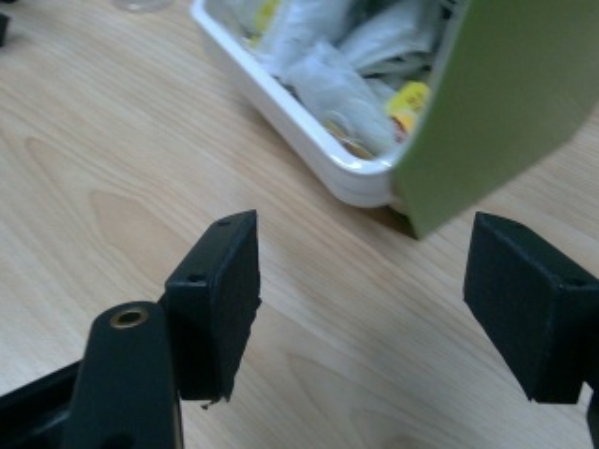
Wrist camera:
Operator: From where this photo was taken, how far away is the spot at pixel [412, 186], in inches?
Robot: In this image, the depth of the spot at pixel [412, 186] is roughly 5.3 inches.
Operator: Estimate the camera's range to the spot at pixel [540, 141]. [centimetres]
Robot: In this image, the depth of the spot at pixel [540, 141] is roughly 18.4 centimetres.
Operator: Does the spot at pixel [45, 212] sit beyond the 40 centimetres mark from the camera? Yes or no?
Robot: no
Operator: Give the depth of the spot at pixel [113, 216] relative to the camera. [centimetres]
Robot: In camera coordinates, the spot at pixel [113, 216] has a depth of 19.7 centimetres.
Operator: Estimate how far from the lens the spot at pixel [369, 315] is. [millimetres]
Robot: The distance between the lens and the spot at pixel [369, 315] is 165 millimetres.
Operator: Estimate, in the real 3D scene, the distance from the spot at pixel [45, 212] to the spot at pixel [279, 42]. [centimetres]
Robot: The distance separating the spot at pixel [45, 212] and the spot at pixel [279, 42] is roughly 13.6 centimetres.
